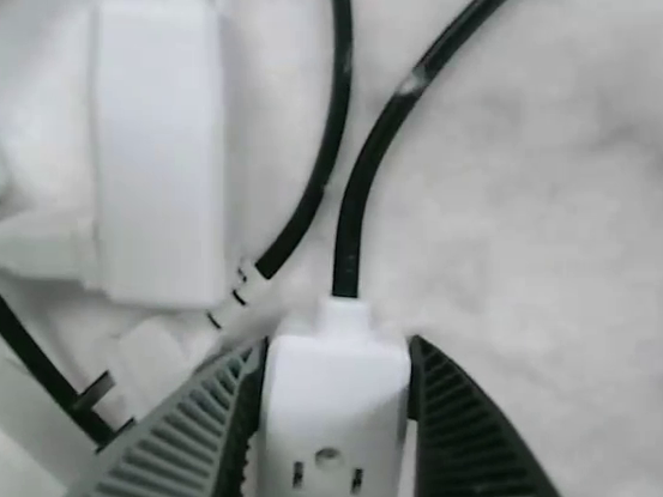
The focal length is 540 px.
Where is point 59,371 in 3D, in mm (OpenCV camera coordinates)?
(-59, 27, 117)

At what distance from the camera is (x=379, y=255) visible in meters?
0.102

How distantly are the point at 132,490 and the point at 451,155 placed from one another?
0.246 ft

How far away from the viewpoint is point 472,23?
0.089m

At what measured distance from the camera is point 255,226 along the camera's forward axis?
10.2cm

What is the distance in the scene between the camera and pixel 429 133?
0.310ft

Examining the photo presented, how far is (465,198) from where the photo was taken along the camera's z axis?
0.320 feet

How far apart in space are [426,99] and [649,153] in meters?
0.038

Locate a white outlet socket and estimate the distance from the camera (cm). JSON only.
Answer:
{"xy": [330, 408], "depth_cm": 10.2}

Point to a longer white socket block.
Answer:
(161, 151)

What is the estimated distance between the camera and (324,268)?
0.105 metres

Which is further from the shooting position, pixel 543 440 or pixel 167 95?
pixel 543 440

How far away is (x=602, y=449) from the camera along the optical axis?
112mm

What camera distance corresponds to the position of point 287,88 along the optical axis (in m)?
0.094

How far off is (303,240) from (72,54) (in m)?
0.052

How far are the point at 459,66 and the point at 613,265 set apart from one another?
1.78 inches

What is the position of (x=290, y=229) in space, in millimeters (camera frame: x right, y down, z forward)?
(-8, -4, 101)

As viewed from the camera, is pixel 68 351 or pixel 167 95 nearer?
pixel 167 95
